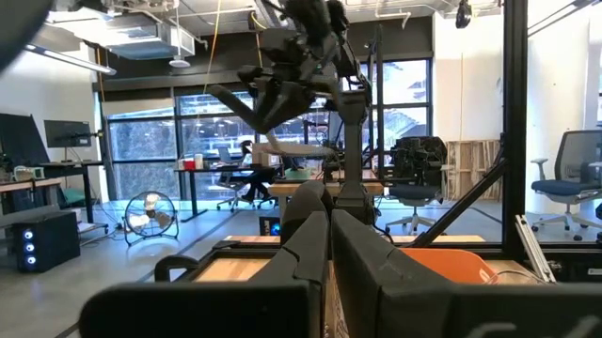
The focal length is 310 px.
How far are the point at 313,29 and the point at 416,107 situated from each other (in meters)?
4.538

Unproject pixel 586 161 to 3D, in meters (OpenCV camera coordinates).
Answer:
(2.991, -0.106, 3.177)

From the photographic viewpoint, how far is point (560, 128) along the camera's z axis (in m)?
3.554

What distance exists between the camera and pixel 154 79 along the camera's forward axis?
500.9 cm

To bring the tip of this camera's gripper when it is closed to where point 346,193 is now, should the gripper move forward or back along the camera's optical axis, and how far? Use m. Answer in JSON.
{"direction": "forward", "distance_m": 0.631}

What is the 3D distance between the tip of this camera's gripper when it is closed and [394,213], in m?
3.874

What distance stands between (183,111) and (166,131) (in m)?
0.444

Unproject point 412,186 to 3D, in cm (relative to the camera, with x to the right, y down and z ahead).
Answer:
(98.3, 12.9, 273.0)

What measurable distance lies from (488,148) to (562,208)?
1187 millimetres

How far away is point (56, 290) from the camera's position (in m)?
2.479

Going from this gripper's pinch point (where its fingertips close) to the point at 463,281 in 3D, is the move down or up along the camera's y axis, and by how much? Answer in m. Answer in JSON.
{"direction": "down", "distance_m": 0.184}

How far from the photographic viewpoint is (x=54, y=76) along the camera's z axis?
430.0 cm

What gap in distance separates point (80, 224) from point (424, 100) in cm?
498.0

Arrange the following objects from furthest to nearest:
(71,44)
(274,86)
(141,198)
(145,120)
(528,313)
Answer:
(145,120) > (71,44) > (141,198) > (274,86) > (528,313)

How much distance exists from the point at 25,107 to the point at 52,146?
3.844ft

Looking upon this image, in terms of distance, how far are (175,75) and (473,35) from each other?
180.45 inches

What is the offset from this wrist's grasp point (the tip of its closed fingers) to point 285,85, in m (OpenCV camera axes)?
(-0.036, -0.147, 0.343)

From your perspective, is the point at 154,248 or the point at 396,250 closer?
the point at 396,250

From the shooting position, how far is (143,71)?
16.503 feet

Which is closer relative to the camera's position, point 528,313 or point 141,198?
point 528,313

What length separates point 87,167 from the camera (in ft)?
12.306

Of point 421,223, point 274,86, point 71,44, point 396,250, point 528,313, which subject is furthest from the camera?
point 71,44

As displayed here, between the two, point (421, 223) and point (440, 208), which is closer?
point (421, 223)

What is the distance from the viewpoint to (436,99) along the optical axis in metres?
4.408

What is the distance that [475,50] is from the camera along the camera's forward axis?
4.282m

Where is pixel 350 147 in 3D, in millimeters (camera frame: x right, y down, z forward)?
(116, -59, 744)

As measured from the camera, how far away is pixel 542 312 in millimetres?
36
